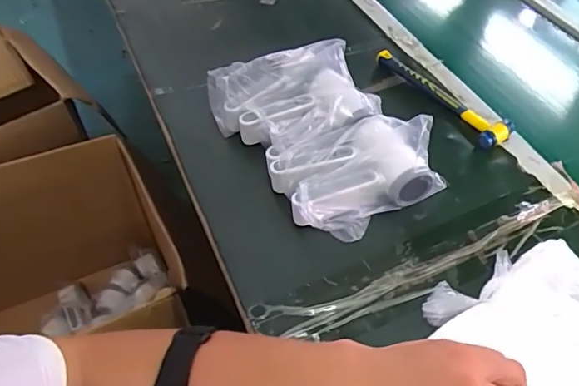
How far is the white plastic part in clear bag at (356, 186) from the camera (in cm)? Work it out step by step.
Opposite edges: (268, 173), (433, 121)
Physical span ~ 20.4 cm
Apparent span = sqrt((433 - 268)**2 + (173 - 121)**2) = 173 px
Focal length ~ 490 px
Distance from the camera = focal length * physical span / apparent span = 490 * 20.4 / 173 = 57.8 cm
